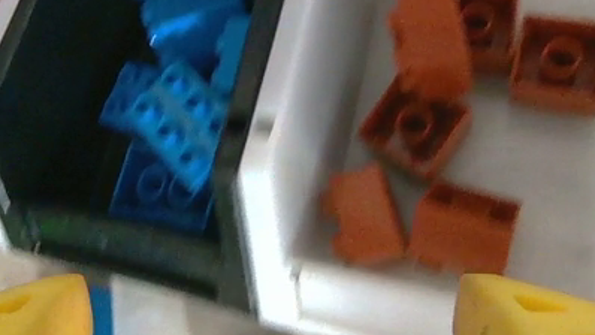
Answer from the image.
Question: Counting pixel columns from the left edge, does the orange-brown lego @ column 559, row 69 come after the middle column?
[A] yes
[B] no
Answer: A

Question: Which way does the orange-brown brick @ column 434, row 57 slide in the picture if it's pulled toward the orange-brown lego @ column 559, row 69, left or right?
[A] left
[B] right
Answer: B

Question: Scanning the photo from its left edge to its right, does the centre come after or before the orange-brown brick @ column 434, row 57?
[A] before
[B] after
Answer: A

